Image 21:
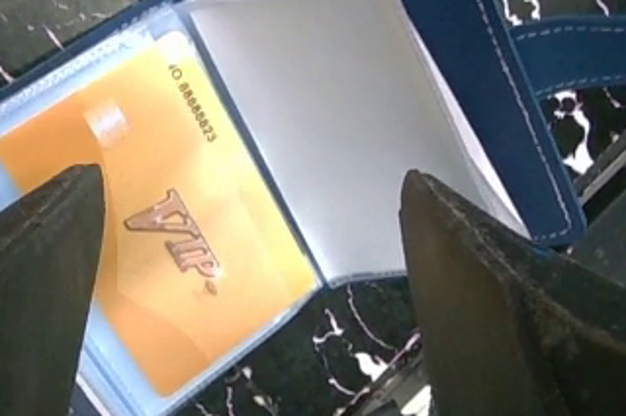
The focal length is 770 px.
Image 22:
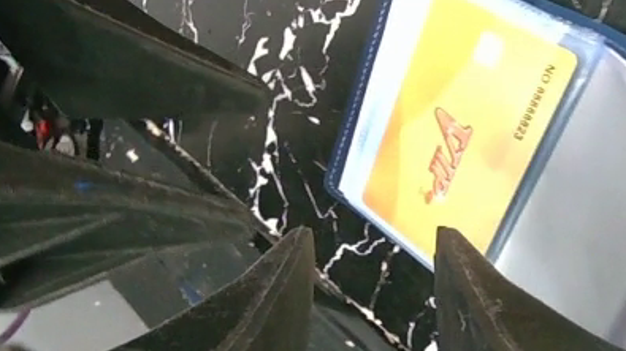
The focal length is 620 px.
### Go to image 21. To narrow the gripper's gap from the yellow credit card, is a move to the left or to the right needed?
Left.

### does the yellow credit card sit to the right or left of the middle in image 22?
Right.

